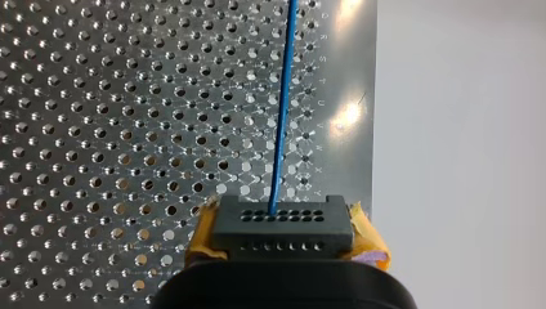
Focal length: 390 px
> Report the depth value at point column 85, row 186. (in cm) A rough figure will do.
31 cm
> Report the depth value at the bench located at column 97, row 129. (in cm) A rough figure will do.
32 cm
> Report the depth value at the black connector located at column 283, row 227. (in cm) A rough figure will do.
11 cm
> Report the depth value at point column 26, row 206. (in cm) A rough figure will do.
30 cm
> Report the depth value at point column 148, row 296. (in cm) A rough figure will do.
31 cm
